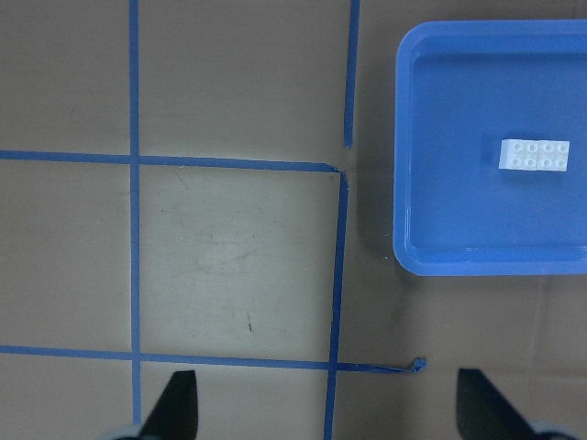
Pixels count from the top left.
What's nearer the camera in this picture, the spot at pixel x=200, y=381 or the blocks located at x=534, y=156?
=> Closer: the blocks located at x=534, y=156
What's the distance between the blocks located at x=534, y=156 and the spot at pixel x=533, y=224?
=> 3.2 inches or so.
is the camera less than 9 inches away from the spot at pixel x=150, y=222
Reply YES or NO.
=> NO
Find the depth of the spot at pixel x=470, y=67.
=> Around 18.1 inches.
How far back from the lens is the spot at pixel x=249, y=346?
=> 20.3 inches, roughly.
The spot at pixel x=546, y=230 is how far from the camera?
=> Close to 19.1 inches.
Camera distance of the spot at pixel x=137, y=367?
=> It's 20.5 inches away.
